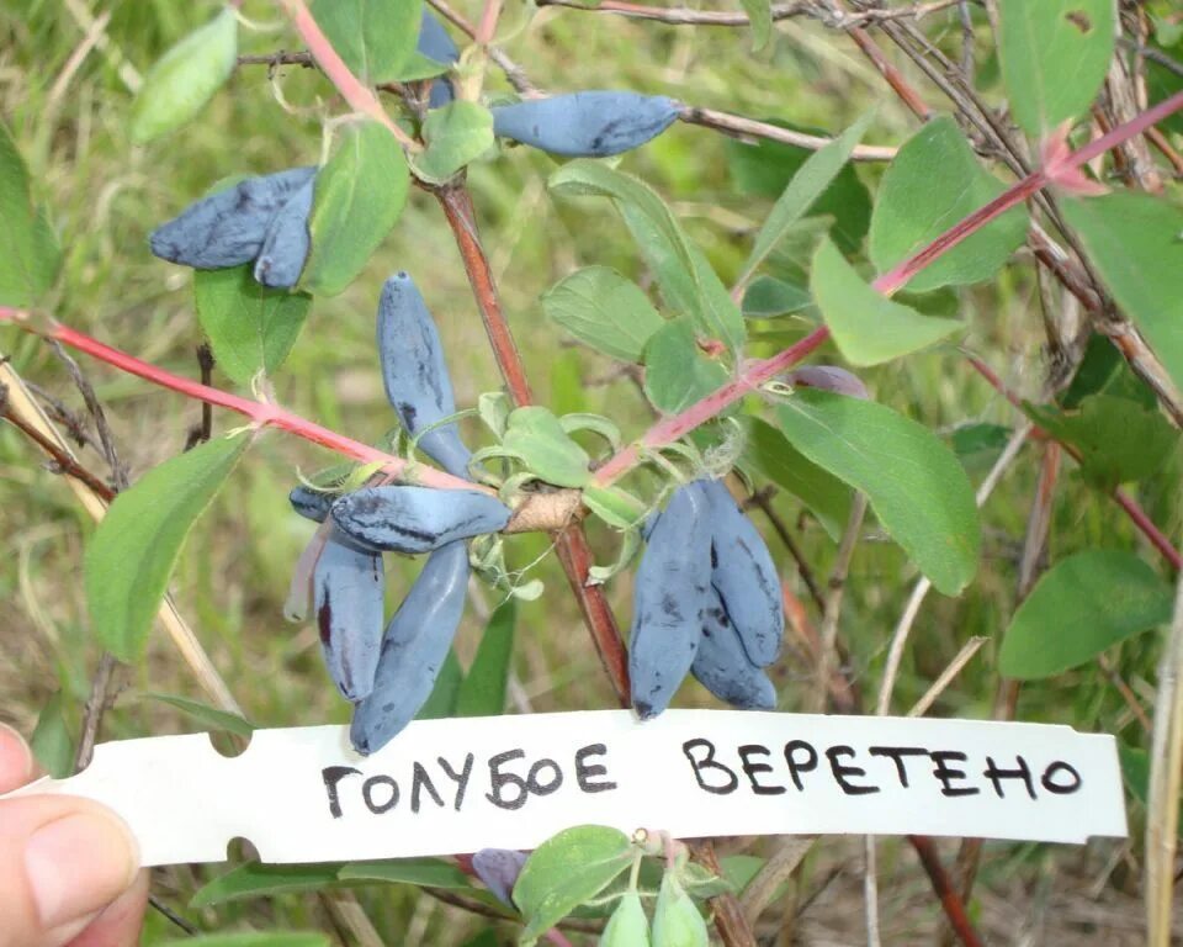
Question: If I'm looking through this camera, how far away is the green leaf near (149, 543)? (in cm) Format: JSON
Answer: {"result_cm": 24.5}

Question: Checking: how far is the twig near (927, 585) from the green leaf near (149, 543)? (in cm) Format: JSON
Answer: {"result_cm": 11.1}

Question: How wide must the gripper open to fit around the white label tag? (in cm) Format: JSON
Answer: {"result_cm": 1.4}

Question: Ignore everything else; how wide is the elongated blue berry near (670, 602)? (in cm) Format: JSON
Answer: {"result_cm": 0.8}

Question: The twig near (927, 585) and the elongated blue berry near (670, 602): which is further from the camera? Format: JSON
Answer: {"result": "twig"}

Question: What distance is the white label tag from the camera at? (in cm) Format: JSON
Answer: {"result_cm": 27.3}

